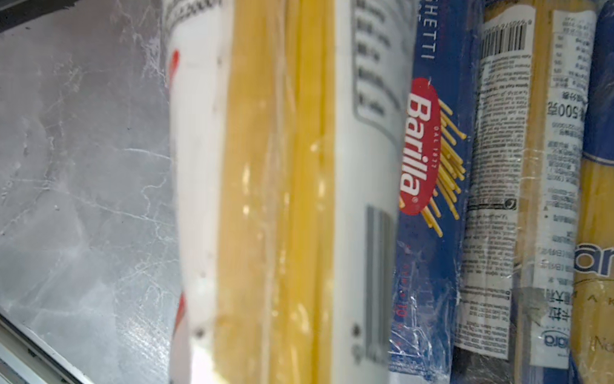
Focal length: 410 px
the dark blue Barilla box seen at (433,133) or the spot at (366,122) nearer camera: the spot at (366,122)
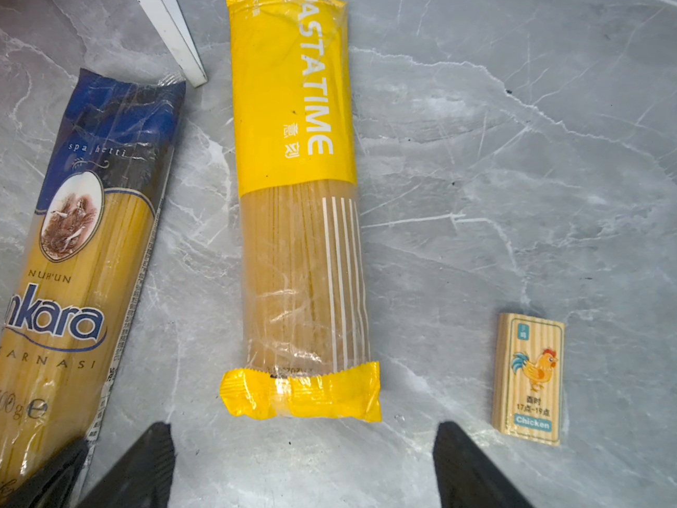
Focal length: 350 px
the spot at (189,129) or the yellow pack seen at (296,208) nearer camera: the yellow pack seen at (296,208)
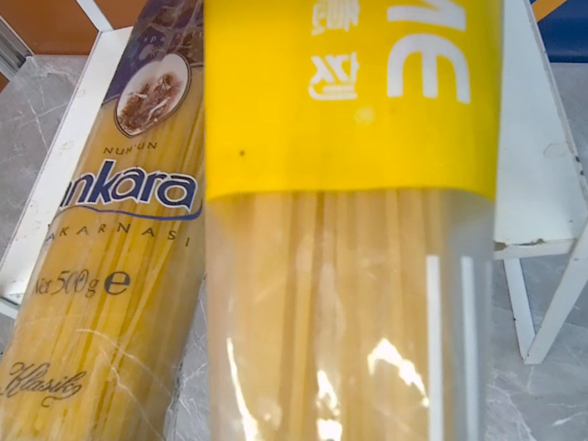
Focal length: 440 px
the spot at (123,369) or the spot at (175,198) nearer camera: the spot at (123,369)
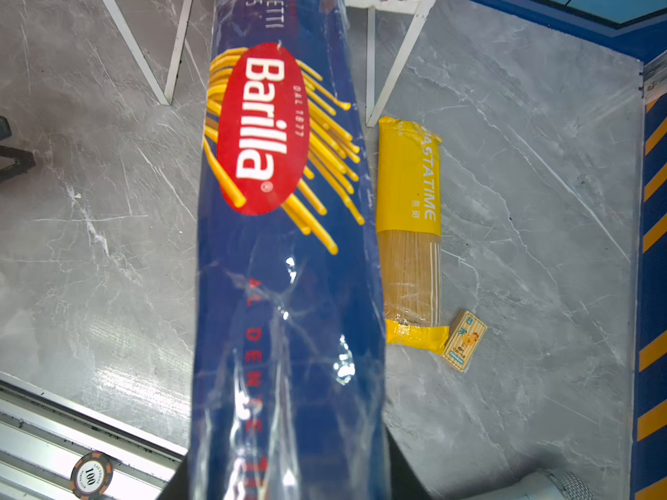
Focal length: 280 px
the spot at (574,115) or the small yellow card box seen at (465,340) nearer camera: the small yellow card box seen at (465,340)
